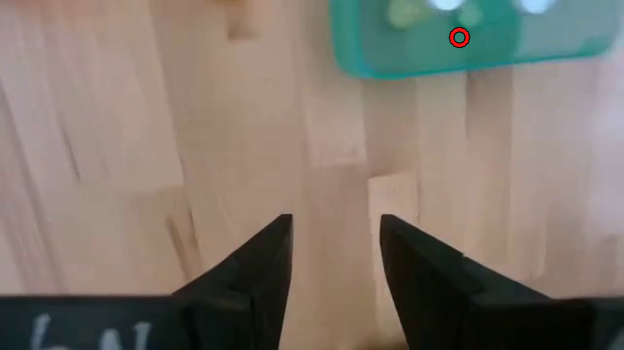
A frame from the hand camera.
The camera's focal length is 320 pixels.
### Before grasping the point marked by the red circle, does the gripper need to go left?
No.

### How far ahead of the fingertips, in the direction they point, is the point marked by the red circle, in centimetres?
17.5 cm.

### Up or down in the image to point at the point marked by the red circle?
Up.

